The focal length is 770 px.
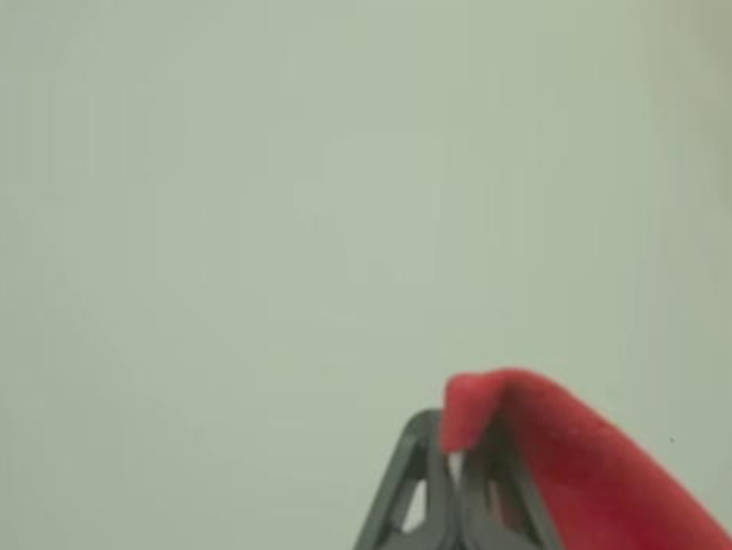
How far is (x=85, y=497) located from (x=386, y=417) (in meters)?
0.309

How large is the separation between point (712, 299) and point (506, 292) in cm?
39.5

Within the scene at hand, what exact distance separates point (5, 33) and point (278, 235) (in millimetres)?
332

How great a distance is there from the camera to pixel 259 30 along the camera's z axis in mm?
975

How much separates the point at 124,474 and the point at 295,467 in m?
0.162

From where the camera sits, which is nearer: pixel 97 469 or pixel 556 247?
pixel 97 469

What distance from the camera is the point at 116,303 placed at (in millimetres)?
782

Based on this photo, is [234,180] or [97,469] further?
[234,180]

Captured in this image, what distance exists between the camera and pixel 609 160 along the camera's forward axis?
117.6 centimetres

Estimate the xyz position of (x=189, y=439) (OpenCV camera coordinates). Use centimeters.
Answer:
(-17.0, 16.0, 74.8)

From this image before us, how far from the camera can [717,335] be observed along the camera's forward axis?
1103mm

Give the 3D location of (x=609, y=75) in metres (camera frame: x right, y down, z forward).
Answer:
(0.406, -0.333, 1.271)

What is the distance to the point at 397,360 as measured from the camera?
868 mm

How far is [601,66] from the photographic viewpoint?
1.275m

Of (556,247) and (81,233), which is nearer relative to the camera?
(81,233)

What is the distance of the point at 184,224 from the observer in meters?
0.851

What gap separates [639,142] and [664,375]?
410mm

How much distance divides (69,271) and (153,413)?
16.1 cm

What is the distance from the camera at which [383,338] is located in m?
0.873

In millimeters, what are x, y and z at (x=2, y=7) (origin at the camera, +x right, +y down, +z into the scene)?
(-367, -270, 856)

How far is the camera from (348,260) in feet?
2.943
